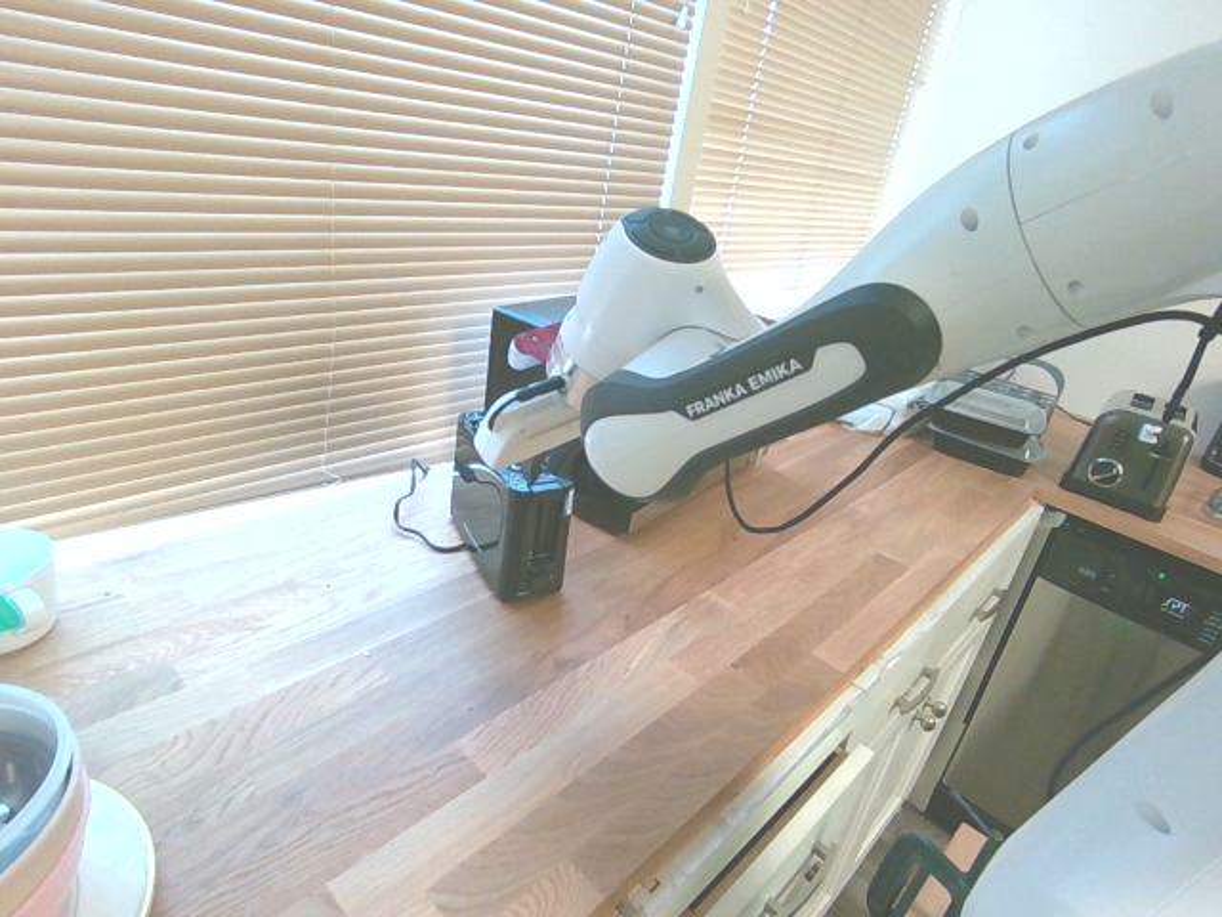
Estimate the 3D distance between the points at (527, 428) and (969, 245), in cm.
37.5
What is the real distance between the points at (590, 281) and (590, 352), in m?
0.060
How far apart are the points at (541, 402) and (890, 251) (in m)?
0.328
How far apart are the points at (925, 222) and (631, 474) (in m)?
0.232
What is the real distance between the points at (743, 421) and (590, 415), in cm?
11.4
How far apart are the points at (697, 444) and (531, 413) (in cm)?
20.0
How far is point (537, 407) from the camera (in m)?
0.645
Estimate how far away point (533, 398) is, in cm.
64.1
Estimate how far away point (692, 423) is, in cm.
47.7
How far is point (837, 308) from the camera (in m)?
0.404
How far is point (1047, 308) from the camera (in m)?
0.377
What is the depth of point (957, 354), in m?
0.401
